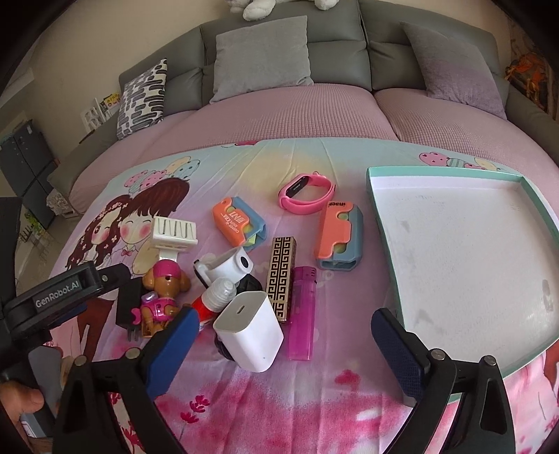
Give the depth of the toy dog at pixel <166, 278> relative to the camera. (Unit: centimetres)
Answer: 18.1 centimetres
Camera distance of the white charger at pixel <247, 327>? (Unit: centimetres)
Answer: 11.7 centimetres
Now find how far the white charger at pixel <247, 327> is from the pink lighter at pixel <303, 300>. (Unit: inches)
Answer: 2.5 inches
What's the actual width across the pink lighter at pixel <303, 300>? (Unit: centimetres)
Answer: 1.9 centimetres
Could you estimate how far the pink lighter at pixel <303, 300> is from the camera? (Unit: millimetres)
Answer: 169 millimetres
